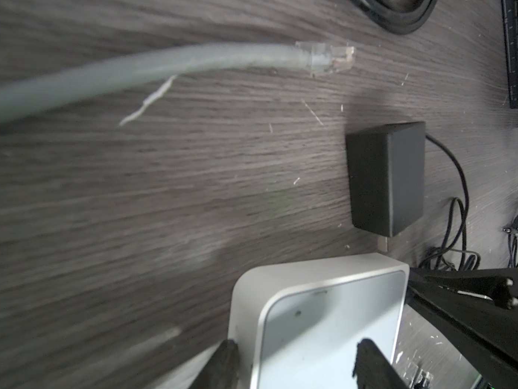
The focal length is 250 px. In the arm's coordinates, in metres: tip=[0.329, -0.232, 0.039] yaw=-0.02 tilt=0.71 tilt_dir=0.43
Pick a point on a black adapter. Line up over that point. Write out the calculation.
Black adapter: pixel (384, 150)
Going straight down, the gripper lands at: (287, 351)
Error right in the image ≈ 0.052 m
Error up in the image ≈ 0.073 m
Image right, in the arm's axes = (cos(yaw), sin(yaw)) = (cos(-0.02), sin(-0.02)) = (1.000, -0.020)
Image up, in the arm's axes = (-sin(yaw), cos(yaw)) = (0.020, 1.000)
Move = error right · image right + error up · image up = 0.052 · (1.000, -0.020) + 0.073 · (0.020, 1.000) = (0.053, 0.072) m
New position = tip + move = (0.329, -0.232) + (0.053, 0.072) = (0.382, -0.160) m
Length of the move = √(0.053² + 0.072²) = 0.089 m
Already lined up (within 0.02 m)? 0.089 ≥ 0.02, so no
